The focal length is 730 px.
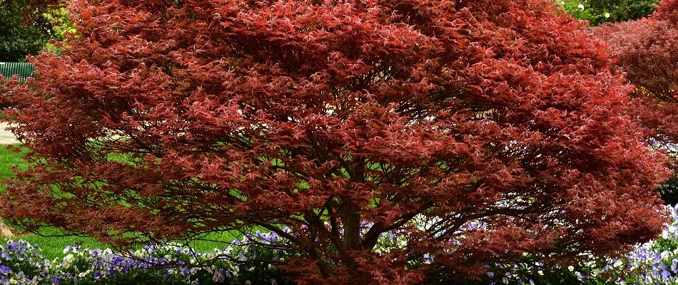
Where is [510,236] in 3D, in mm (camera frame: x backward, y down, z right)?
(-4086, 522, 954)

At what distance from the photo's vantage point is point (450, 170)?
3.95 meters

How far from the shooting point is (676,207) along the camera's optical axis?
7.63 metres

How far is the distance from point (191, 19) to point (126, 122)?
0.70 meters

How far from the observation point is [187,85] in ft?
12.5

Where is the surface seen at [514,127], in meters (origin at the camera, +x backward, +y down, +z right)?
(-3.85, -0.08, 0.92)

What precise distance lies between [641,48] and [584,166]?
17.5ft

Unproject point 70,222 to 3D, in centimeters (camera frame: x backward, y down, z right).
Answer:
(-450, 49, -165)

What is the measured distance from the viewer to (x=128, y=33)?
425 cm

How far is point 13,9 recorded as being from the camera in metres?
24.1

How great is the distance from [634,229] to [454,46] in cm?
156

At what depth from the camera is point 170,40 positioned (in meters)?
4.02

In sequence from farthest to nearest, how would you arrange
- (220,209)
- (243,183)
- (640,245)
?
1. (640,245)
2. (220,209)
3. (243,183)

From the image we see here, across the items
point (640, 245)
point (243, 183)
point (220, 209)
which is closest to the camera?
point (243, 183)

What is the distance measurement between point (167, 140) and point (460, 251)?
180 cm

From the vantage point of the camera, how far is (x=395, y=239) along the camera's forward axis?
6.16 metres

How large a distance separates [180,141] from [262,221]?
31.2 inches

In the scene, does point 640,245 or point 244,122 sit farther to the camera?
point 640,245

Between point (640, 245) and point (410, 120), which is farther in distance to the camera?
point (640, 245)

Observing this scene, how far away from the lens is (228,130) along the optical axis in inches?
145

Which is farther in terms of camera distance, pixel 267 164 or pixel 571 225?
pixel 571 225

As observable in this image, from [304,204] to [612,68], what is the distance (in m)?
4.60

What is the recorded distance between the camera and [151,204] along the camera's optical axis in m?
4.30
